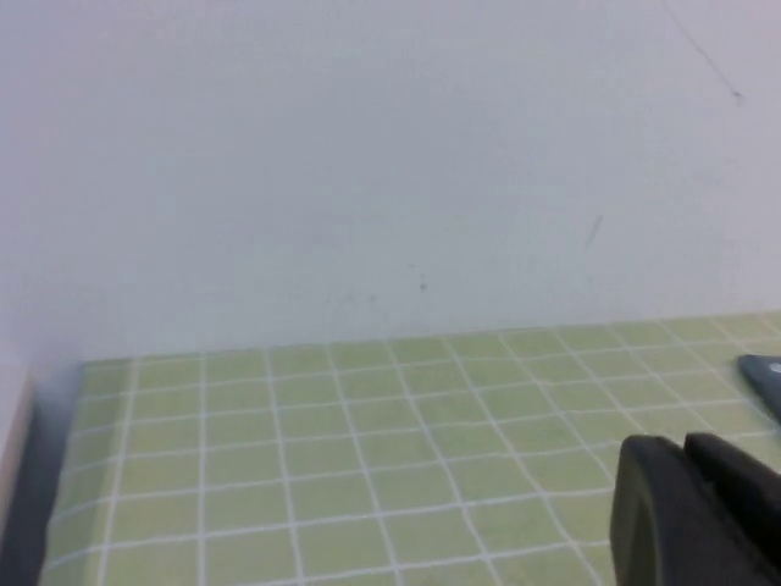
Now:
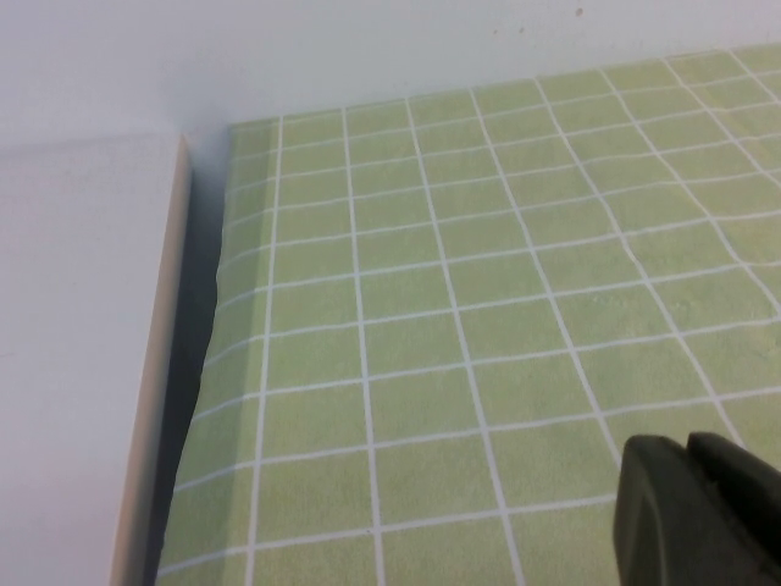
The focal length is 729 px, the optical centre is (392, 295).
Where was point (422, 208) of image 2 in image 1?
[274, 464]
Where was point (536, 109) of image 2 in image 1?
[387, 369]
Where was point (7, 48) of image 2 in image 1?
out of view
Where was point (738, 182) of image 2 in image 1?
[563, 455]
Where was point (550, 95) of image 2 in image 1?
[400, 357]
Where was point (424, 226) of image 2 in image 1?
[274, 483]
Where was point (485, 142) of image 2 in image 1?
[339, 398]
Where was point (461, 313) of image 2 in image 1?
[306, 585]
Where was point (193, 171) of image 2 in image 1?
[36, 406]
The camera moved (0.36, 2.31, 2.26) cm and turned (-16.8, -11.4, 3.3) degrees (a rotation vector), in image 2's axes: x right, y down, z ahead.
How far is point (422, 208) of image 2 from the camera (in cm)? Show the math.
Match in image 1: (274, 464)
Lens distortion: small
Corrected for the turn = (274, 464) rotated by (16.8, 11.4, -3.3) degrees = (426, 248)
Disparity in y = 248 - 208 = 40 px
Pixels from centre = 248 - 295 = -47 px
Depth = (focal length * move down - pixels from centre * move ahead) / disparity = (729 * 2.31 - (-47) * 2.26) / 40 = (1683.99 - (-106.22)) / 40 = 1790.21 / 40 = 44.8 cm
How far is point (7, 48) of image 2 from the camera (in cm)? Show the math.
Match in image 1: out of view, so can't triangulate
Depth by eye: about 53.4 cm
